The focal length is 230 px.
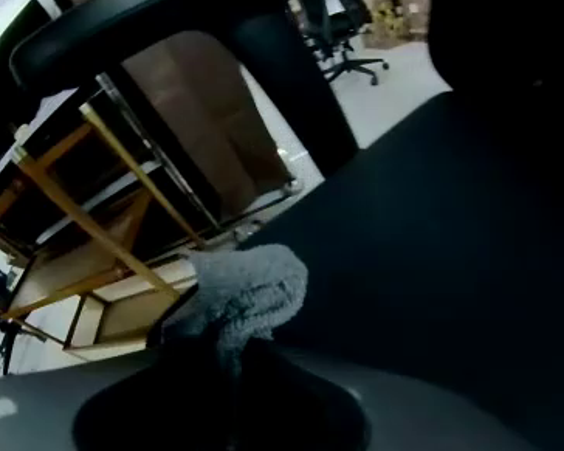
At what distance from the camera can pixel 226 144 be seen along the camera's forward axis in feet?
2.178

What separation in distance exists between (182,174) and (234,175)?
17.0cm

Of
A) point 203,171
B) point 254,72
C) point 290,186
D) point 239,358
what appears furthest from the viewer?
point 290,186

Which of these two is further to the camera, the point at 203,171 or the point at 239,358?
the point at 203,171

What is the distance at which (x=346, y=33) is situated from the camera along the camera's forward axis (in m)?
1.442

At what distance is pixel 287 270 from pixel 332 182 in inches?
4.37

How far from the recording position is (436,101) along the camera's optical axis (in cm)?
23.7

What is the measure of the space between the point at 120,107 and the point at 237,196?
445mm

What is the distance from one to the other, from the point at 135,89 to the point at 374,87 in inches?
74.35

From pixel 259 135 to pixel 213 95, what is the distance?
179 millimetres

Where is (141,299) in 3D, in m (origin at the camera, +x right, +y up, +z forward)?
(-0.584, -0.327, 0.857)

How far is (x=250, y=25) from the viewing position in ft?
0.433

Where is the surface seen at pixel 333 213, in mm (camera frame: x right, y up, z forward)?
(39, 9, 178)

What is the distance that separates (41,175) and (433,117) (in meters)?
0.505

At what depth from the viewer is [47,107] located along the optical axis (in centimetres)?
38.9

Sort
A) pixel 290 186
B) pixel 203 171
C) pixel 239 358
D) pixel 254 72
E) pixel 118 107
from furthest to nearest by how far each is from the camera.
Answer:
pixel 290 186 > pixel 203 171 > pixel 118 107 > pixel 254 72 > pixel 239 358

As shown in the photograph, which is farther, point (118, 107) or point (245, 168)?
point (245, 168)

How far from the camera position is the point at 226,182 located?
0.716 metres

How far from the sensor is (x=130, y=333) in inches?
29.75

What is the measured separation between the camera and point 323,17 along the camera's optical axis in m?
1.323

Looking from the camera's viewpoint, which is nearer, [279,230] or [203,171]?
[279,230]

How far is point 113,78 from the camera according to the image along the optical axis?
0.409 m

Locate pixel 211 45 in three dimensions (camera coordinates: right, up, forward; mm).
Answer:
(-156, 449, 476)
